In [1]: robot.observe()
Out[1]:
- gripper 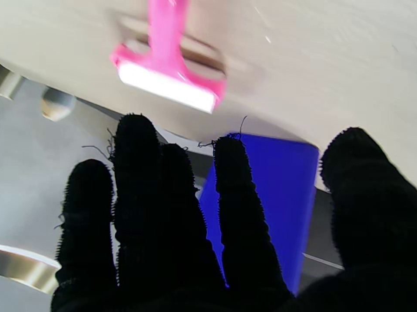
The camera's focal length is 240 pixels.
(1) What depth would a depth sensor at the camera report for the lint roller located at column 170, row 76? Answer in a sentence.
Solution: From the viewpoint of this photo, the lint roller located at column 170, row 76 is 21.4 cm away.
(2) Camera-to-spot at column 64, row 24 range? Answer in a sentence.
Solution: As far as I can tell, the spot at column 64, row 24 is 26.6 cm from the camera.
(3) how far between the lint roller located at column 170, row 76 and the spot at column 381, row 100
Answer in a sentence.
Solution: As the crow flies, the lint roller located at column 170, row 76 to the spot at column 381, row 100 is 19.2 cm.
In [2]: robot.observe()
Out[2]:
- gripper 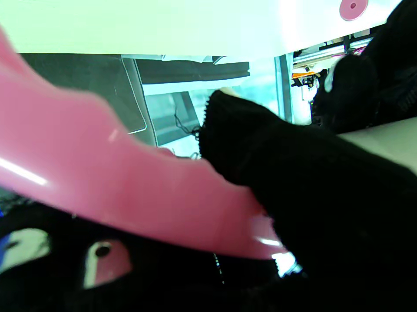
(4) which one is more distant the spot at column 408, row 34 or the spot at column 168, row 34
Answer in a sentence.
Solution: Of the spot at column 408, row 34 and the spot at column 168, row 34, the one farther from the camera is the spot at column 168, row 34.
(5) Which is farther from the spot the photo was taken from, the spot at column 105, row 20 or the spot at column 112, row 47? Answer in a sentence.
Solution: Checking the spot at column 105, row 20 against the spot at column 112, row 47, the farther from the camera turns out to be the spot at column 112, row 47.
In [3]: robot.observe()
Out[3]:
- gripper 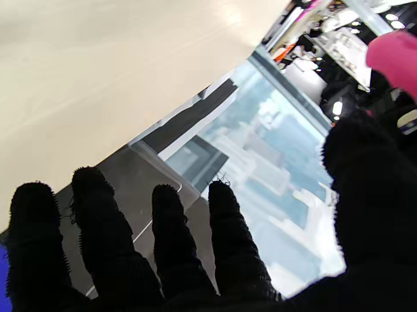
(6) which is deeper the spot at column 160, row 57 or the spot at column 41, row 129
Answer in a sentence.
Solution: Comparing how far the spot at column 160, row 57 and the spot at column 41, row 129 are from the camera, the farther is the spot at column 160, row 57.
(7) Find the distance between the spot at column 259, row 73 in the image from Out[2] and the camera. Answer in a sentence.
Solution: The camera is separated from the spot at column 259, row 73 in the image from Out[2] by 97.3 cm.
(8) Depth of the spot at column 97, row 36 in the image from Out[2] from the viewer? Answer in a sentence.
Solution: In camera coordinates, the spot at column 97, row 36 in the image from Out[2] has a depth of 32.8 cm.
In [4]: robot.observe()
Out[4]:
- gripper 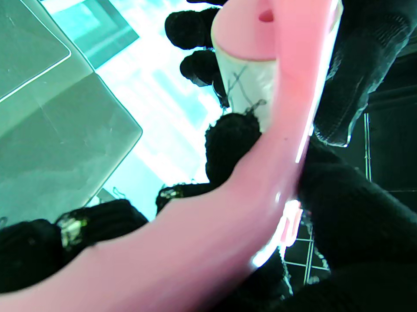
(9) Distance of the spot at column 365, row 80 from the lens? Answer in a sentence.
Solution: As far as I can tell, the spot at column 365, row 80 is 11.8 cm from the camera.
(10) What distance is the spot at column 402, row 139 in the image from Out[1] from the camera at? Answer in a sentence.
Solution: The spot at column 402, row 139 in the image from Out[1] appears at a camera distance of 26.0 cm.
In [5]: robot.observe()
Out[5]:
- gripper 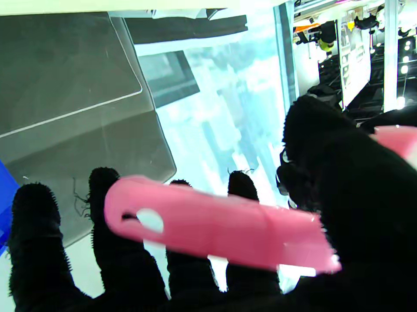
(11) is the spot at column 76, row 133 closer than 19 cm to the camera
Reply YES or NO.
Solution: NO.
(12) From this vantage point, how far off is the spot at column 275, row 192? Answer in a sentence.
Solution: The spot at column 275, row 192 appears at a camera distance of 94.3 cm.
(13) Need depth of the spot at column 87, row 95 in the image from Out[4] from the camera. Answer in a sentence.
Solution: Seen from the camera, the spot at column 87, row 95 in the image from Out[4] lies at a depth of 47.6 cm.
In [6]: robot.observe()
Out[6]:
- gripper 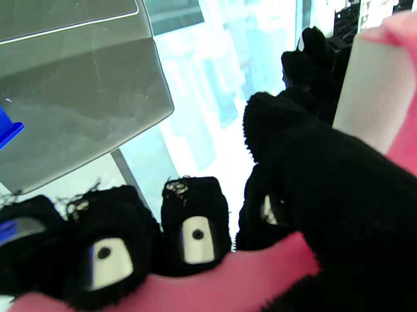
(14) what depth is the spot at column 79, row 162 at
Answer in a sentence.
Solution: From where the picture was taken, the spot at column 79, row 162 is about 42.4 cm away.
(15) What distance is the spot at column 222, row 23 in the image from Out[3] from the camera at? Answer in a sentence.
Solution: Seen from the camera, the spot at column 222, row 23 in the image from Out[3] lies at a depth of 43.1 cm.
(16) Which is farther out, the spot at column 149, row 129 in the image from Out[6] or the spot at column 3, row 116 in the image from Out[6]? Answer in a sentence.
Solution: Between the spot at column 149, row 129 in the image from Out[6] and the spot at column 3, row 116 in the image from Out[6], the greater distance from the camera belongs to the spot at column 149, row 129 in the image from Out[6].
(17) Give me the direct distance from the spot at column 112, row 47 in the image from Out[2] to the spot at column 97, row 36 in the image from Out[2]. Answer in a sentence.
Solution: The distance from the spot at column 112, row 47 in the image from Out[2] to the spot at column 97, row 36 in the image from Out[2] is 6.6 cm.
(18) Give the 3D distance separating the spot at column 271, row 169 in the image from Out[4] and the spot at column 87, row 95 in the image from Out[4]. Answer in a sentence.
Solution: The spot at column 271, row 169 in the image from Out[4] and the spot at column 87, row 95 in the image from Out[4] are 50.1 cm apart.
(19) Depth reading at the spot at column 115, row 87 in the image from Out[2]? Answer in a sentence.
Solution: The picture puts the spot at column 115, row 87 in the image from Out[2] at a depth of 50.6 cm.
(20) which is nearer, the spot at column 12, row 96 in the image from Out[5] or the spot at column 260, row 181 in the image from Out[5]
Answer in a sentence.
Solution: Between the spot at column 260, row 181 in the image from Out[5] and the spot at column 12, row 96 in the image from Out[5], the nearer to the camera turns out to be the spot at column 12, row 96 in the image from Out[5].
